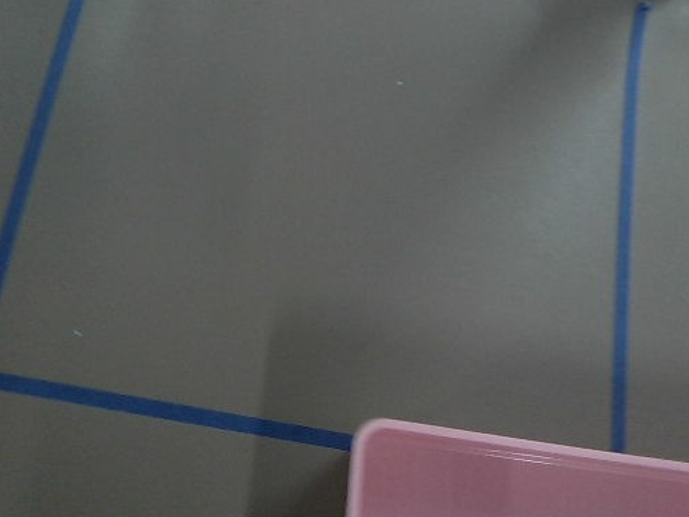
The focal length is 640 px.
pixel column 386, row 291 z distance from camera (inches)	16.7
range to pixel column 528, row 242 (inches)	17.4
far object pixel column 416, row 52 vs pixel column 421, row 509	pixel column 416, row 52
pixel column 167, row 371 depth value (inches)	15.8
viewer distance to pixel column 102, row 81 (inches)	17.4
